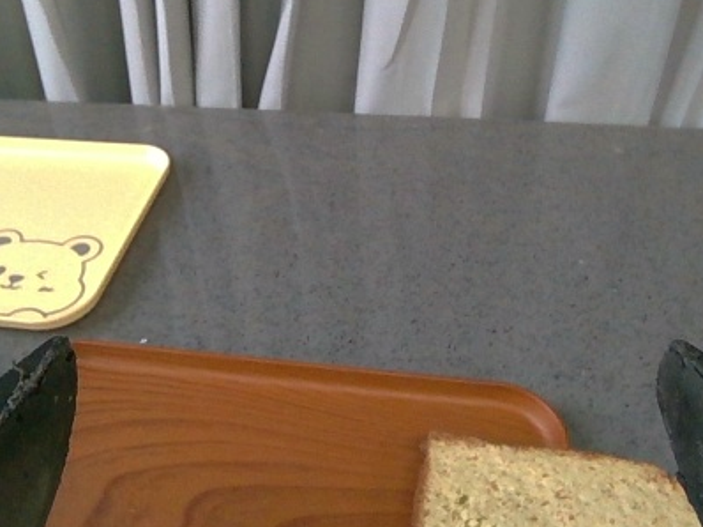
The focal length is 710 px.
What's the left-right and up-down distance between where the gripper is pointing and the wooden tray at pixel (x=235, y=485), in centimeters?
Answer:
4.5 centimetres to the left, 22.7 centimetres down
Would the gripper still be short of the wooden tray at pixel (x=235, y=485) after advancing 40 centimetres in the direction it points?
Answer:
No
